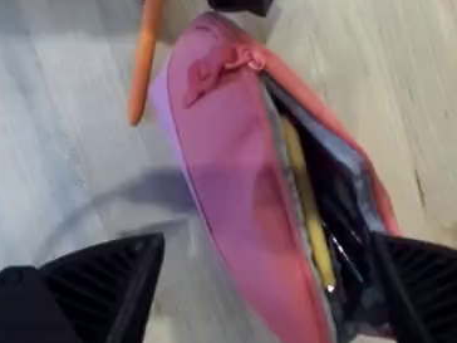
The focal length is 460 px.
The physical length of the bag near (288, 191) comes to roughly 220 mm.
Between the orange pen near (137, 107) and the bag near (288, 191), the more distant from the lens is the orange pen.
